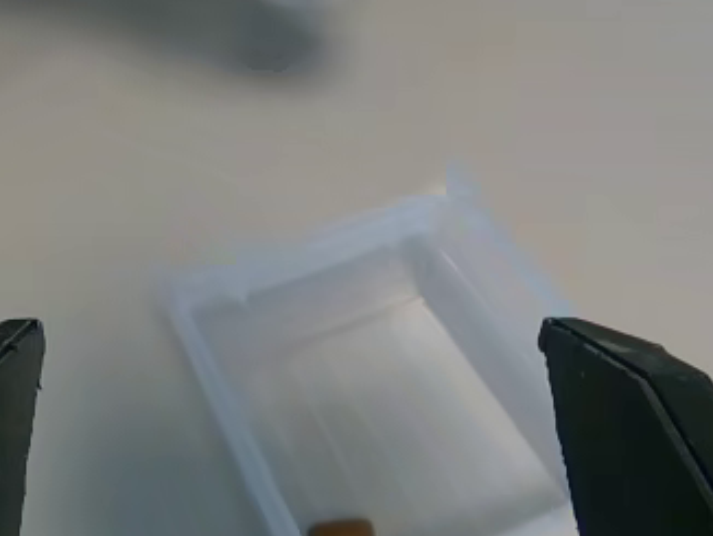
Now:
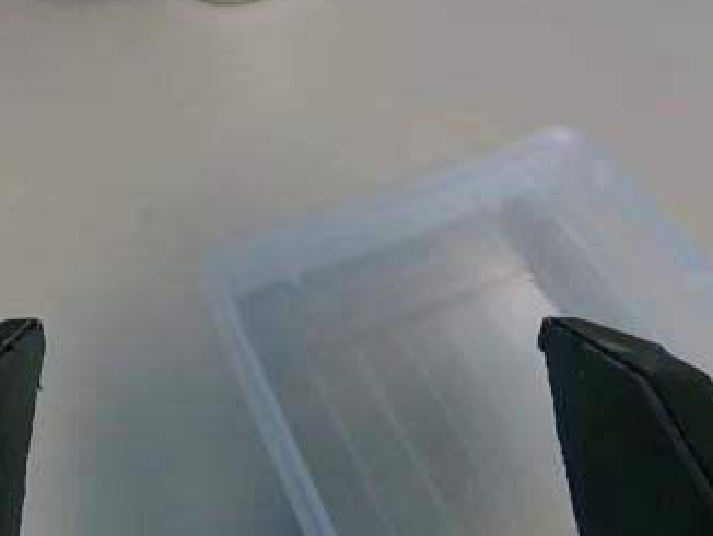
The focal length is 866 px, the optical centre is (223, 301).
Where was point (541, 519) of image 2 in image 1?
[435, 496]
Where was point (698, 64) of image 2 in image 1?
[563, 121]
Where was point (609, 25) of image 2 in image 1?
[492, 84]
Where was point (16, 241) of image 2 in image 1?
out of view
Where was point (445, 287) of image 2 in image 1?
[357, 308]
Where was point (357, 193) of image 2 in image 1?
[283, 227]
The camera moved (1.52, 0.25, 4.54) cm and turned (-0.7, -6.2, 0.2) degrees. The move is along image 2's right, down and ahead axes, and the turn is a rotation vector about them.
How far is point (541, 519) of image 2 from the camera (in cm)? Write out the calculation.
Match in image 1: (435, 496)
Lens distortion: small
With the camera's turn undone = (435, 496) rotated by (0.7, 6.2, -0.2) degrees = (537, 490)
Shift in y = 490 - 519 = -29 px
Pixels from centre = 490 - 301 = 189 px
Depth = (focal length · move down - pixels from centre · move ahead) / shift = (866 · 0.25 - 189 · 4.54) / (-29) = (216.5 - 858.06) / (-29) = -641.56 / (-29) = 22.1 cm
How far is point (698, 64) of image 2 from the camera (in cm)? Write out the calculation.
Match in image 1: (563, 121)
Lens distortion: small
With the camera's turn undone = (563, 121) rotated by (0.7, 6.2, -0.2) degrees = (677, 99)
Shift in y = 99 - 64 = 35 px
Pixels from centre = 99 - 301 = -202 px
Depth = (focal length · move down - pixels from centre · move ahead) / shift = (866 · 0.25 - (-202) · 4.54) / 35 = (216.5 - (-917.08)) / 35 = 1133.58 / 35 = 32.4 cm
